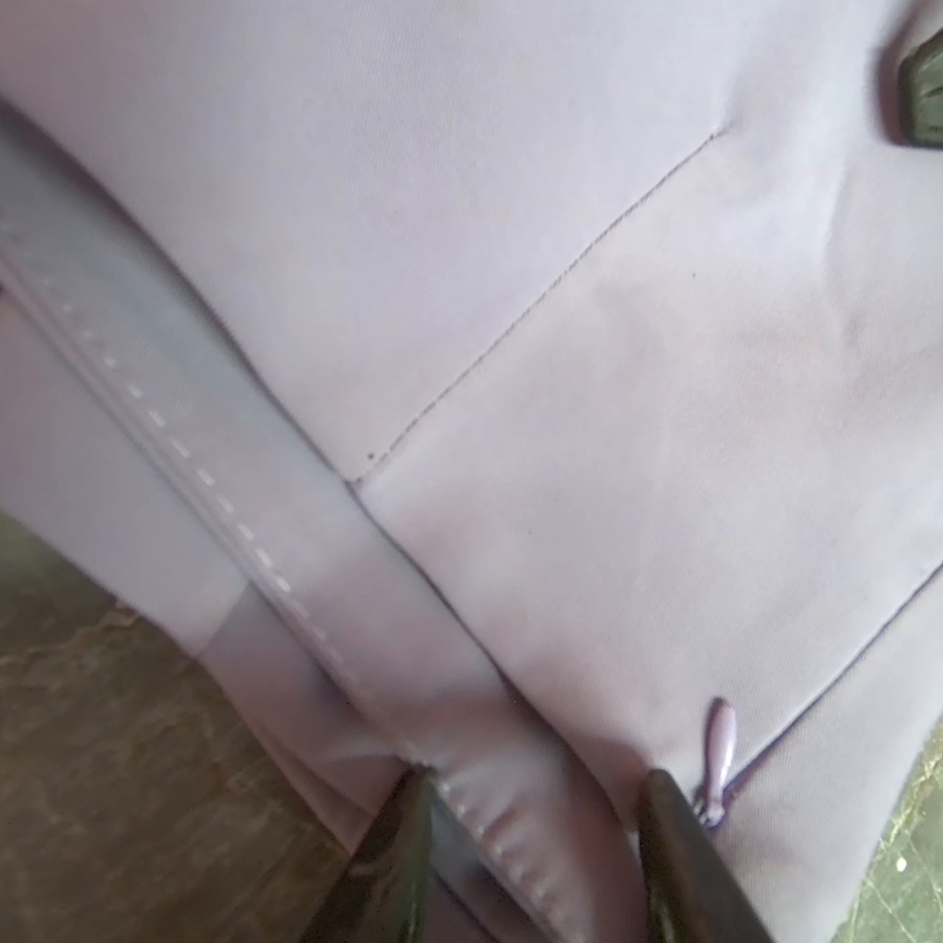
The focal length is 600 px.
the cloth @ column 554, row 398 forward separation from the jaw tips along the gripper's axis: 0.03 meters.
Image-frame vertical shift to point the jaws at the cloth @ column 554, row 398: Up.
